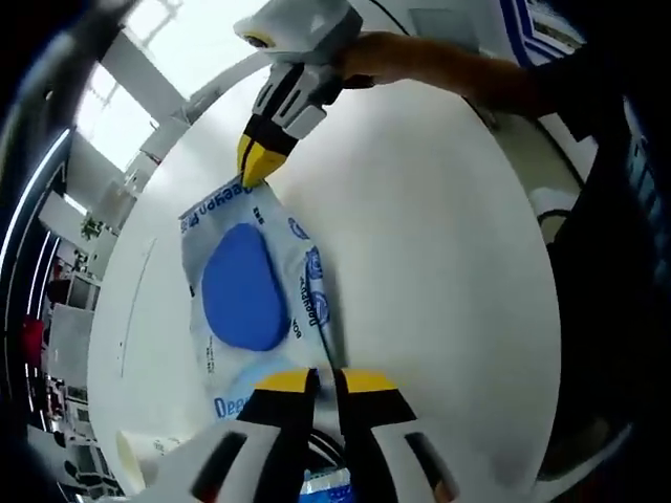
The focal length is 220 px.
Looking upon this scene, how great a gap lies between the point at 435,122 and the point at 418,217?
0.15 metres

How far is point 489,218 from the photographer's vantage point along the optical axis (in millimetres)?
136

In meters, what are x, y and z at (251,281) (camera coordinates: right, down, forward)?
(-0.066, 0.012, 0.174)

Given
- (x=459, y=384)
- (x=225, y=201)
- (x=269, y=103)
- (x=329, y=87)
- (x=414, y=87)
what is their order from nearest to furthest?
(x=459, y=384) → (x=329, y=87) → (x=269, y=103) → (x=225, y=201) → (x=414, y=87)

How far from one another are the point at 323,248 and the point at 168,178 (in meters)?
0.67

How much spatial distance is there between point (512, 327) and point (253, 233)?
8.65 inches

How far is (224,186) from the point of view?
0.643 ft

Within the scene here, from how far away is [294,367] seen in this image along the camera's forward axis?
0.450 feet

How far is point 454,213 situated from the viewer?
14.9cm

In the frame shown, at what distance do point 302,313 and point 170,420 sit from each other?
0.23m

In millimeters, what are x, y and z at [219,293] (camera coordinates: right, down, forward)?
(-101, 25, 182)

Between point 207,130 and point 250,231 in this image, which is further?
point 207,130

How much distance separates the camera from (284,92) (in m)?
0.16

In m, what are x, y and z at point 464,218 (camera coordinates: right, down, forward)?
(0.101, -0.036, 0.144)

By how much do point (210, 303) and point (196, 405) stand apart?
11.1 centimetres

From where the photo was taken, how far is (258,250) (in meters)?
0.18

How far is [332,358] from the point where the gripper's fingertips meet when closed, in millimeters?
16

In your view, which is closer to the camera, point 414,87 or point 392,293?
point 392,293

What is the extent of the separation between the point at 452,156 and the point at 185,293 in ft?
1.10

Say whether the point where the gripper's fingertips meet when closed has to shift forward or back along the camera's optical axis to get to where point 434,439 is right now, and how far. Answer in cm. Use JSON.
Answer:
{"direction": "back", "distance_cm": 7.9}

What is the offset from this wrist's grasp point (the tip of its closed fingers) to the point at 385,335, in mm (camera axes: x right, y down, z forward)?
(37, -6, 10)

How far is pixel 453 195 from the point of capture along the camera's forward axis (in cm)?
15.5

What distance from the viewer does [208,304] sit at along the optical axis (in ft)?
0.60

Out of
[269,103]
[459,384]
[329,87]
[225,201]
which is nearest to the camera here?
[459,384]

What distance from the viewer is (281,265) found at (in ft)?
0.57

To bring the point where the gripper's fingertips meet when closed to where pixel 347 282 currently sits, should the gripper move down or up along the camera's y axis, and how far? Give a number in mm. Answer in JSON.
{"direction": "up", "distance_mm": 39}

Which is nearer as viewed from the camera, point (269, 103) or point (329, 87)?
point (329, 87)
